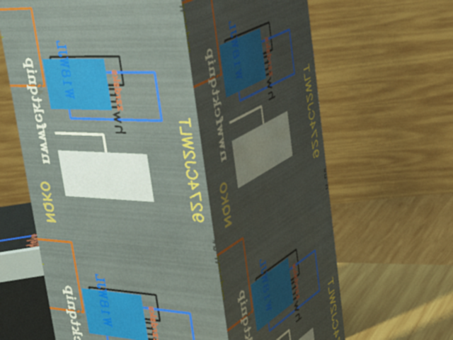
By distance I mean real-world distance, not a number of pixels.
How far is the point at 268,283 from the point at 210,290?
2.9 centimetres

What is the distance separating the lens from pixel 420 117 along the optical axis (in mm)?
3228

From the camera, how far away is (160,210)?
0.395m

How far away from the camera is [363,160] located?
3.273 metres

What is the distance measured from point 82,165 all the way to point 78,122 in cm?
1.4

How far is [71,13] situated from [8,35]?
0.092ft

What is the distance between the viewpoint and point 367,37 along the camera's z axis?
3182mm

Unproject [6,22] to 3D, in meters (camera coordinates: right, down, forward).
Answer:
(-0.070, -0.047, 0.405)

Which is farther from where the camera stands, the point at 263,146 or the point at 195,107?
the point at 263,146

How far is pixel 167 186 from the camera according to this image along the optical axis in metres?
0.391

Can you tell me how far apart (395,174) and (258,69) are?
9.526 feet

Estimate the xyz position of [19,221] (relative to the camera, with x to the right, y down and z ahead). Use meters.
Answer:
(-0.089, 0.022, 0.546)

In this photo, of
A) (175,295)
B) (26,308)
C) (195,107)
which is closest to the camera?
(195,107)

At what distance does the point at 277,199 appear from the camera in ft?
1.373

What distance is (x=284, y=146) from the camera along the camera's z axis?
16.56 inches

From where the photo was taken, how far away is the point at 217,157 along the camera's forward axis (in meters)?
0.387

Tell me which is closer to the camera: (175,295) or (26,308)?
(175,295)

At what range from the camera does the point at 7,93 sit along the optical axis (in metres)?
3.307

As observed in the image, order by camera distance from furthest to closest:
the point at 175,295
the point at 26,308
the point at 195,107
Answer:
the point at 26,308, the point at 175,295, the point at 195,107

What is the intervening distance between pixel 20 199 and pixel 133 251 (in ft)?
9.932

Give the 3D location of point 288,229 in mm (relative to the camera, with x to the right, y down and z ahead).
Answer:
(21, 20, 425)
